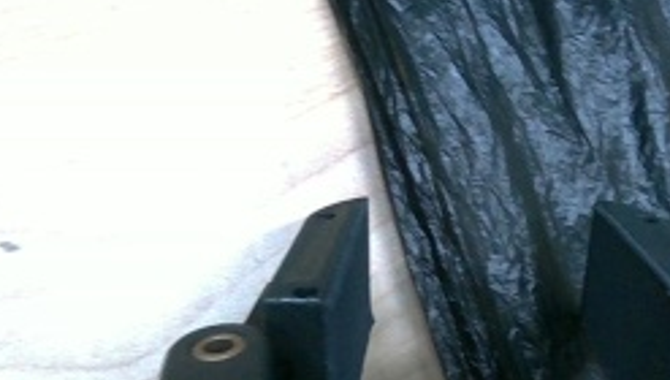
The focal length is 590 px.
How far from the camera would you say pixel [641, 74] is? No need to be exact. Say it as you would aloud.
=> thirteen centimetres
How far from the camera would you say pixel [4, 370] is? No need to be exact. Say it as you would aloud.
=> twelve centimetres
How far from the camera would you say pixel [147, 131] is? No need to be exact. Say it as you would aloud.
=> thirteen centimetres
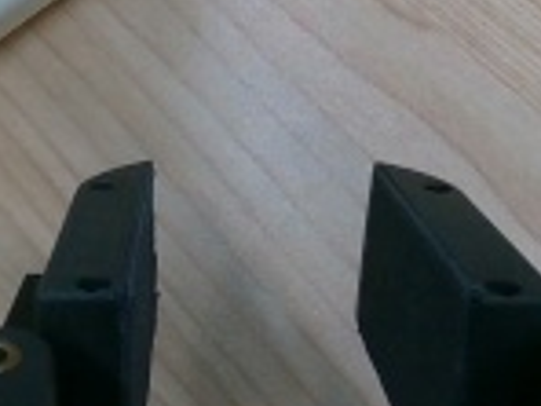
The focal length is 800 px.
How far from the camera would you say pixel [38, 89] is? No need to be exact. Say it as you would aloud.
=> fourteen centimetres
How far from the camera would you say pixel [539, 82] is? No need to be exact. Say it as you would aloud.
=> fifteen centimetres
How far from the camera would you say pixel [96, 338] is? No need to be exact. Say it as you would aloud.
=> seven centimetres
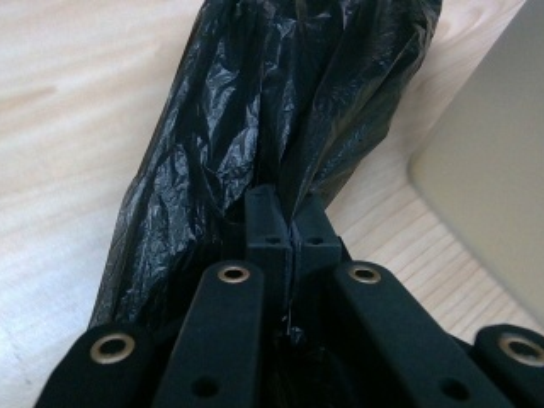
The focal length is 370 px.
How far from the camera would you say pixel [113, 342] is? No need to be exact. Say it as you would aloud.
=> six centimetres
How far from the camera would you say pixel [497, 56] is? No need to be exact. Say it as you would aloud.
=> fifteen centimetres
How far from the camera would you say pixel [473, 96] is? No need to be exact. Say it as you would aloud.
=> sixteen centimetres
